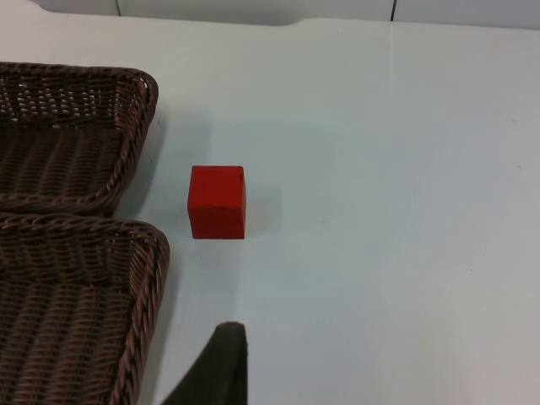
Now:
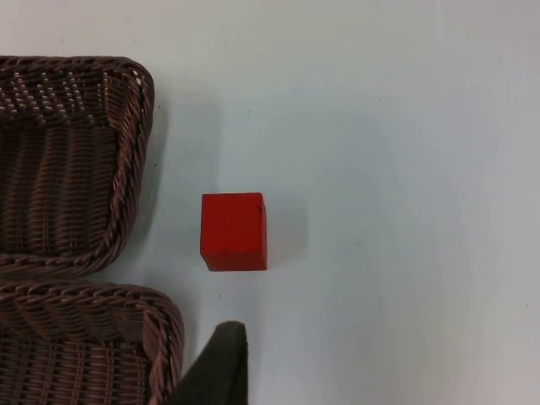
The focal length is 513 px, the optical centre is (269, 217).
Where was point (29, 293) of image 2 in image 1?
[34, 223]
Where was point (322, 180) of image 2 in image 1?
[295, 176]
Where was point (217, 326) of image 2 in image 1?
[197, 278]
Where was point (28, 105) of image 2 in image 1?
[48, 108]
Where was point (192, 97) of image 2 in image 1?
[188, 116]
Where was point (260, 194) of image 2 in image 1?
[241, 167]
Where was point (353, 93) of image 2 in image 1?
[323, 118]
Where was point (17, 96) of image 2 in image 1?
[40, 99]
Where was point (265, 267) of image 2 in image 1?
[243, 235]
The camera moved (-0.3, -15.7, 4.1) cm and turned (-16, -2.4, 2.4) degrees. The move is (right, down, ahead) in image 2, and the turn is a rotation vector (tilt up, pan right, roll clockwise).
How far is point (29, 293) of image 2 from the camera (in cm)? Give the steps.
Same point in image 1: (34, 223)
Lens distortion: small
Corrected for the turn = (34, 223) rotated by (16, 2.4, -2.4) degrees = (50, 87)
Disparity in y = 87 − 293 = -206 px
Pixels from centre = 87 − 217 = -130 px
Depth = (focal length × move down − pixels from centre × move ahead) / disparity = (513 × (-15.7) − (-130) × 4.1) / (-206) = (-8054.1 − (-533)) / (-206) = -7521.1 / (-206) = 36.5 cm
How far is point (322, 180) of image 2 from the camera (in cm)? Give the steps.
Same point in image 1: (295, 176)
Lens distortion: small
Corrected for the turn = (295, 176) rotated by (16, 2.4, -2.4) degrees = (314, 22)
Disparity in y = 22 − 180 = -158 px
Pixels from centre = 22 − 217 = -195 px
Depth = (focal length × move down − pixels from centre × move ahead) / disparity = (513 × (-15.7) − (-195) × 4.1) / (-158) = (-8054.1 − (-799.5)) / (-158) = -7254.6 / (-158) = 45.9 cm
